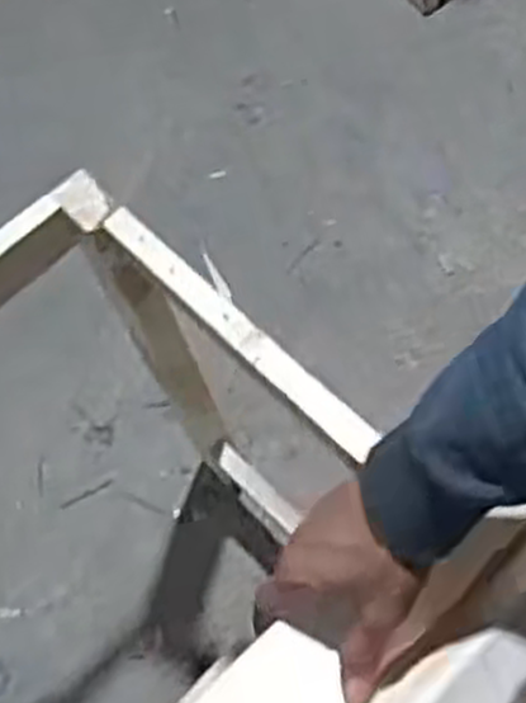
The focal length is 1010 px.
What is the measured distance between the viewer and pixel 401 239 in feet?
5.386

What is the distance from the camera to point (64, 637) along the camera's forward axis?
1455mm

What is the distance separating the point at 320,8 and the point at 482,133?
42.1 centimetres

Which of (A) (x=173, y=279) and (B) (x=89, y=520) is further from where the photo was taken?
(B) (x=89, y=520)

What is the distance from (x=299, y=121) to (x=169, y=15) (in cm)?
33.2

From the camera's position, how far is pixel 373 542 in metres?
0.577

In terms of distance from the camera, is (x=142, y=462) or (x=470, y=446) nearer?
(x=470, y=446)

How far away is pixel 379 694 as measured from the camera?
1.998 feet

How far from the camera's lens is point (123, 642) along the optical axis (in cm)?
145.5

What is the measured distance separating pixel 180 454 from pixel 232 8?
34.34 inches

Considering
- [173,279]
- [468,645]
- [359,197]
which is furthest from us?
[359,197]

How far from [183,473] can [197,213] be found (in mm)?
434

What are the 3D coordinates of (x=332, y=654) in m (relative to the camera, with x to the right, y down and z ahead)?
(0.042, 0.170, 0.625)

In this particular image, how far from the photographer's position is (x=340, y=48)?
180.0 centimetres

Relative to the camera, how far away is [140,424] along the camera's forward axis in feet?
5.016

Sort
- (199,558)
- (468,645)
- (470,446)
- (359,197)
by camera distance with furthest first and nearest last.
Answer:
(359,197) > (199,558) > (468,645) > (470,446)

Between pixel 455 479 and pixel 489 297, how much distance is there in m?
1.075

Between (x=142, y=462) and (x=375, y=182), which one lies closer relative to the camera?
(x=142, y=462)

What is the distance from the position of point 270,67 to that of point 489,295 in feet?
1.946

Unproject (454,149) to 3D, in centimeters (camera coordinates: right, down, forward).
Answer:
(33.1, -34.8, 170.1)

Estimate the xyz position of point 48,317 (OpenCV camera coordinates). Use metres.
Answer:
(-0.333, -0.058, 1.624)

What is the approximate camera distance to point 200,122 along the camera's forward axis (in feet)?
5.756

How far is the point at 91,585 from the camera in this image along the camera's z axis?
147.8 centimetres
